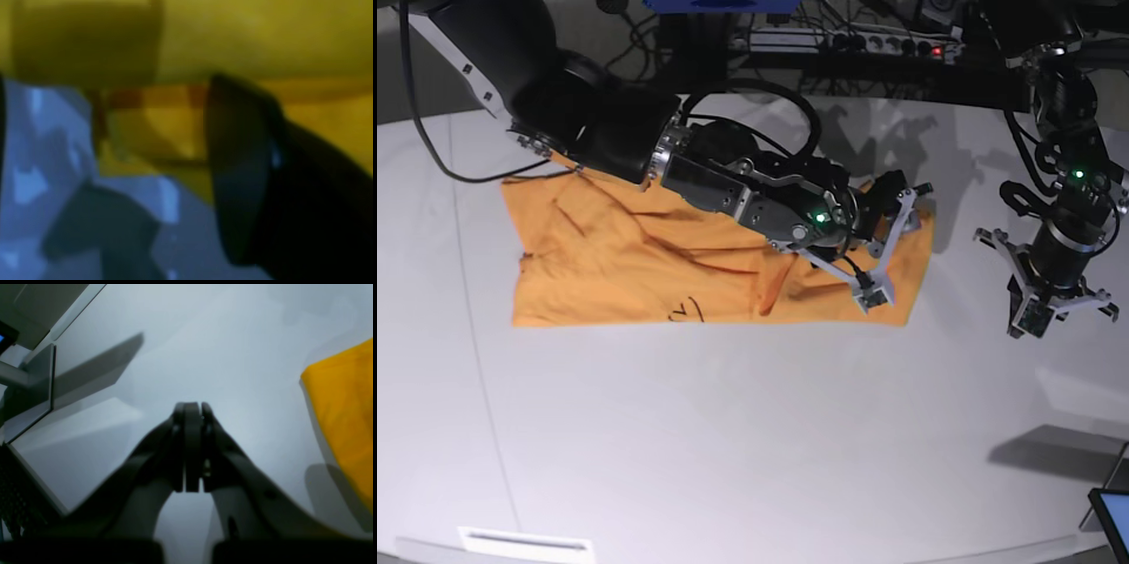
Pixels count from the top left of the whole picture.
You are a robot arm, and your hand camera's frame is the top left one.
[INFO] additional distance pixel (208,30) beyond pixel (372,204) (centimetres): 3.7
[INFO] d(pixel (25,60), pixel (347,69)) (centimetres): 8.2
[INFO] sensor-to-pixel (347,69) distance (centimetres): 12.3
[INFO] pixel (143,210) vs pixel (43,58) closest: pixel (43,58)
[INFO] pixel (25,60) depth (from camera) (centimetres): 10.7
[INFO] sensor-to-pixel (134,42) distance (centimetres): 11.3
